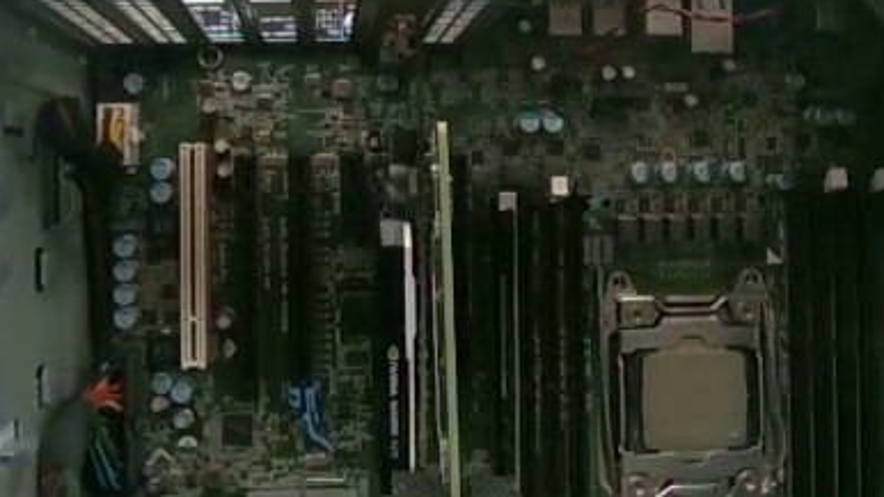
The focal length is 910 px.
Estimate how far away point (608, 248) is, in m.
0.37
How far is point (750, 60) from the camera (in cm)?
37.8
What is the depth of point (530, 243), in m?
0.36
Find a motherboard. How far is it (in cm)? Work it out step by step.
Pixel: (553, 264)
Edge pixels: (118, 338), (880, 314)
Apparent size = sqrt((880 - 118)^2 + (338 - 314)^2) = 762 px
True size: about 31.2 cm
Depth = focal length * true size / apparent size = 910 * 31.2 / 762 = 37.3 cm
